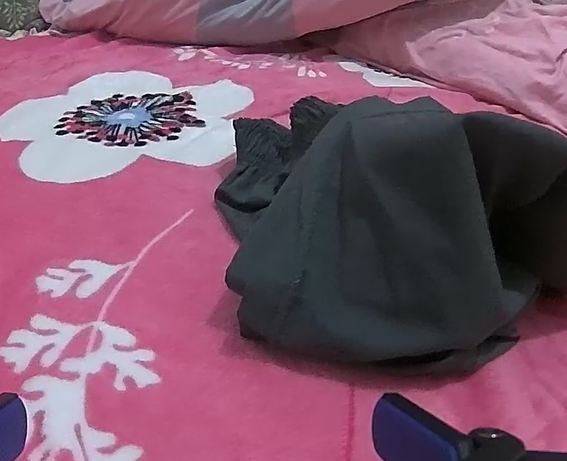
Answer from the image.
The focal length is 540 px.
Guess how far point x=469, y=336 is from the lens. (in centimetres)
23.1 cm
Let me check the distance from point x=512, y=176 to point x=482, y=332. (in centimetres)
7.3 cm
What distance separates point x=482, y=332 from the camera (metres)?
0.233 m
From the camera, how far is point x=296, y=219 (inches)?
10.2 in
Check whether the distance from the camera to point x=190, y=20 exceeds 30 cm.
yes
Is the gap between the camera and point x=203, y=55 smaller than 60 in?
yes
